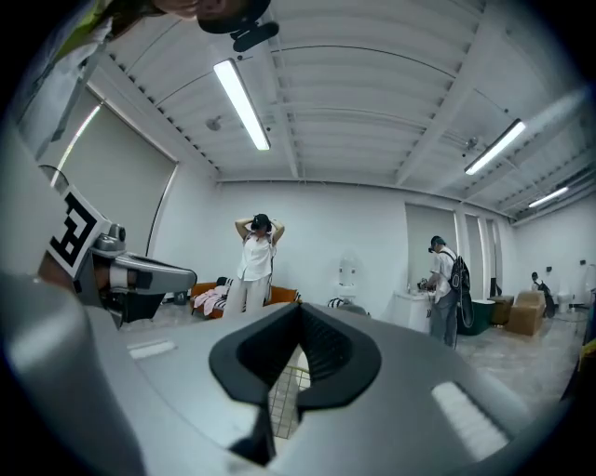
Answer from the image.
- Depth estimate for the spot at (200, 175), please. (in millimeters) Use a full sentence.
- From the viewpoint of this photo, the spot at (200, 175) is 2433 mm away.
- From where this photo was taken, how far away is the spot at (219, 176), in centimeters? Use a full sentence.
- The estimated depth of the spot at (219, 176) from the camera is 291.0 cm.
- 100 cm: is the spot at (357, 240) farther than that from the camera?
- Yes
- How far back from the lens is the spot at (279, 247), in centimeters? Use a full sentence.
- Relative to the camera, the spot at (279, 247) sits at a depth of 243.6 cm.
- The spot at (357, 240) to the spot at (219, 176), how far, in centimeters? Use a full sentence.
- The spot at (219, 176) lies at a distance from the spot at (357, 240) of about 331.6 cm.
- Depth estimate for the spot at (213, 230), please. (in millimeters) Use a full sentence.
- Measured from the camera, the spot at (213, 230) is 2729 mm away.
